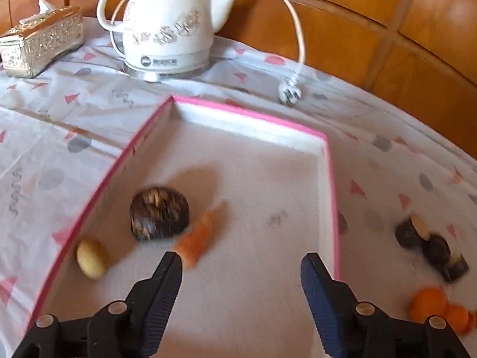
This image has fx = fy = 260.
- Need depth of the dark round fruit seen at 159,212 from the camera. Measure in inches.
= 7.0
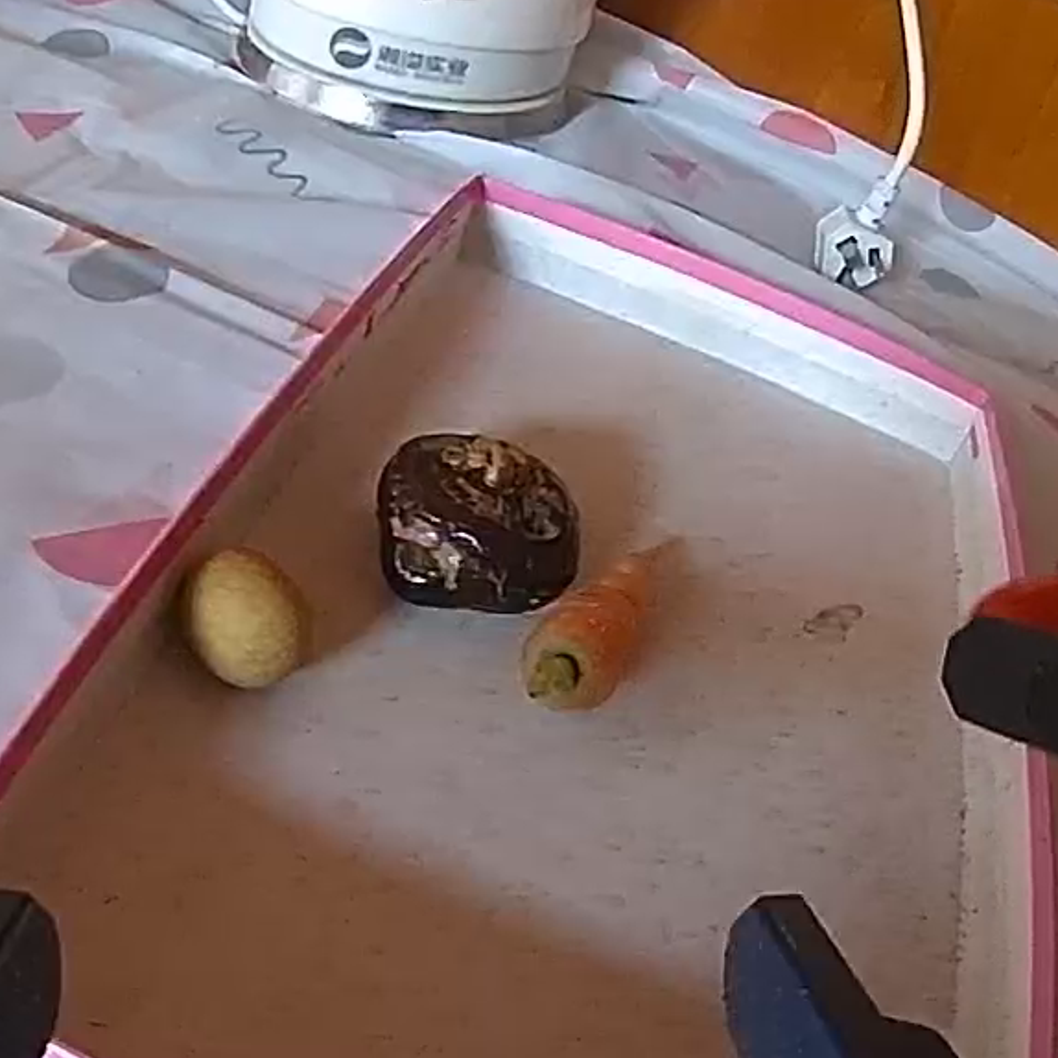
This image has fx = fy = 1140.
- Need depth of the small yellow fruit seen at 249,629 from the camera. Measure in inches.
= 8.2
